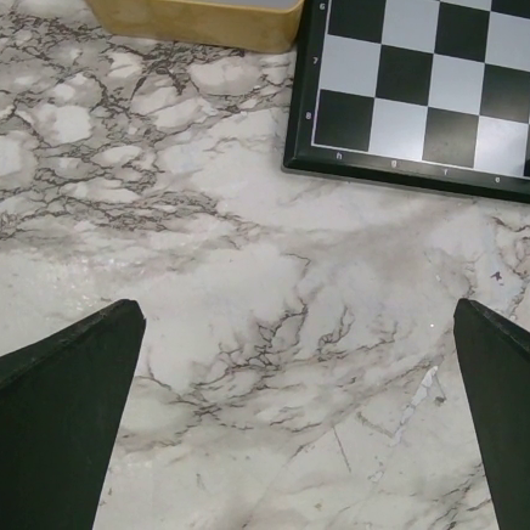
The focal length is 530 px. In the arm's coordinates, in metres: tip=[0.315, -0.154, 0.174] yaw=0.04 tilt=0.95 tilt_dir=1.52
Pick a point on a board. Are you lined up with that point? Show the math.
Board: pixel (451, 34)
Spot straight below the gripper: (271, 295)
Error right in the picture ≈ 0.103 m
Error up in the picture ≈ 0.152 m
Picture right, in the arm's axes = (cos(yaw), sin(yaw)) = (cos(0.04), sin(0.04)) = (0.999, 0.040)
Picture up, in the arm's axes = (-sin(yaw), cos(yaw)) = (-0.040, 0.999)
Move = error right · picture right + error up · picture up = 0.103 · (0.999, 0.040) + 0.152 · (-0.040, 0.999) = (0.097, 0.156) m
New position = tip + move = (0.315, -0.154) + (0.097, 0.156) = (0.412, 0.002) m
Distance to move = √(0.097² + 0.156²) = 0.184 m
Lined up (within 0.02 m)? 0.184 ≥ 0.02, so no
